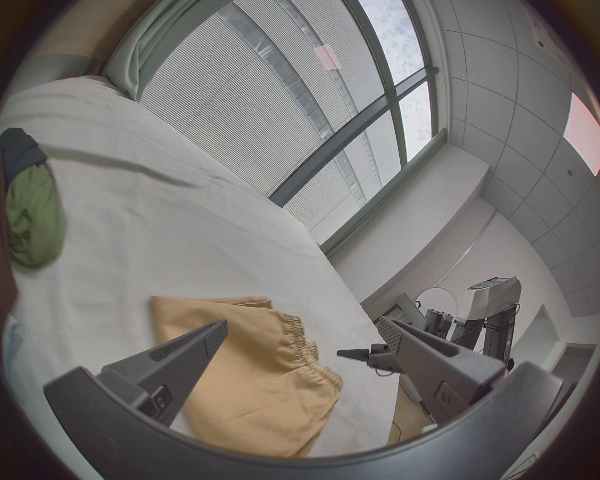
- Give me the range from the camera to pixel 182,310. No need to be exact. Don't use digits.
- sixteen centimetres
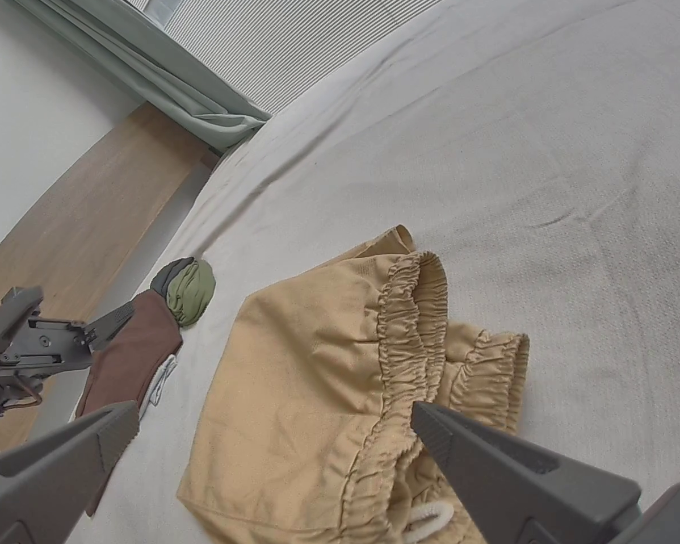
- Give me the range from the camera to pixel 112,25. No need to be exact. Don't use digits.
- seventy-two centimetres
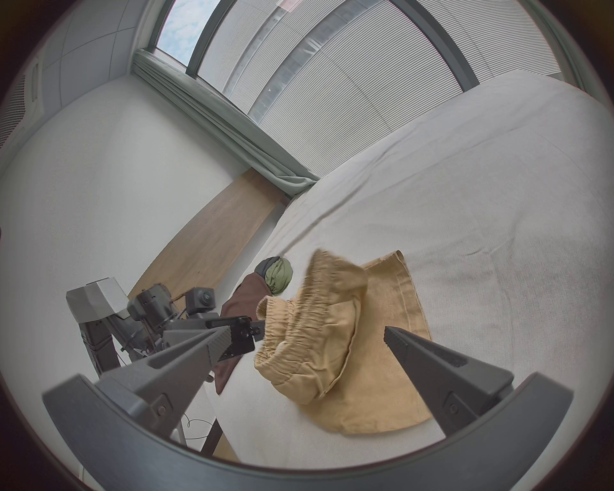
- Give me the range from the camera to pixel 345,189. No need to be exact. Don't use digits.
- seventy centimetres
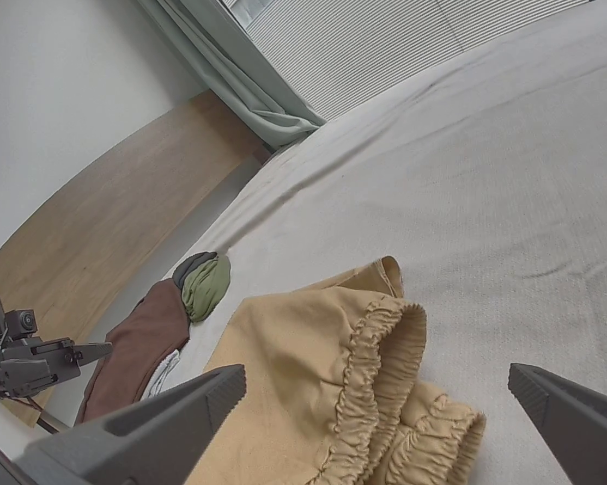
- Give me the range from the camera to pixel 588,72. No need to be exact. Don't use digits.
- twenty-one centimetres
